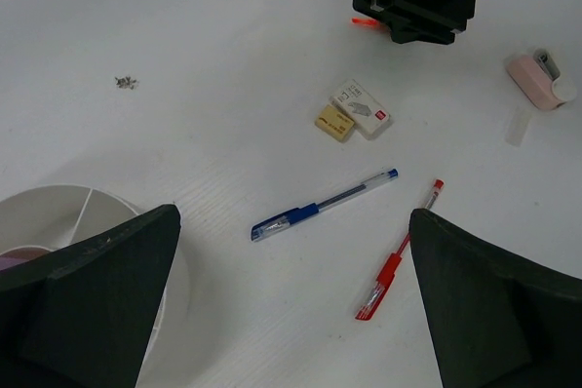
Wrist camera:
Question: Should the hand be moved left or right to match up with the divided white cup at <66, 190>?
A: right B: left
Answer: B

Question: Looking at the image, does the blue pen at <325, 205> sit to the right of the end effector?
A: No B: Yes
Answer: B

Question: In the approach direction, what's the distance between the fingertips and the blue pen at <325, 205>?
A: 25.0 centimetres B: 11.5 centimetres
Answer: B

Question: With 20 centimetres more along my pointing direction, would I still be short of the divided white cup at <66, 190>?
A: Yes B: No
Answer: B

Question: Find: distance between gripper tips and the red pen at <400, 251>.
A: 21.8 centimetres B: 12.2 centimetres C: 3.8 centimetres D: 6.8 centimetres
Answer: A

